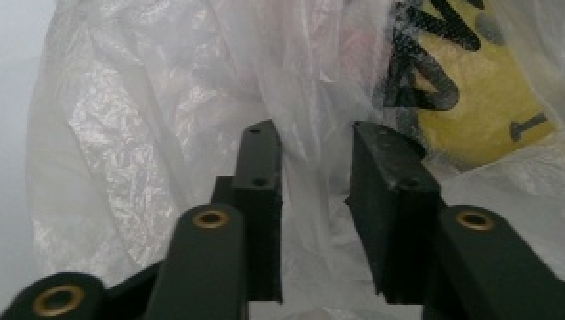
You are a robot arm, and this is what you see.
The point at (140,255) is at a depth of 12.6 centimetres.
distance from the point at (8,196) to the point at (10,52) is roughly 8.0 centimetres
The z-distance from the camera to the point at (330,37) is 10.0 centimetres.
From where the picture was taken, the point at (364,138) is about 9.5 centimetres away.
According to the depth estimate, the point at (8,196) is 14.7 centimetres from the camera.
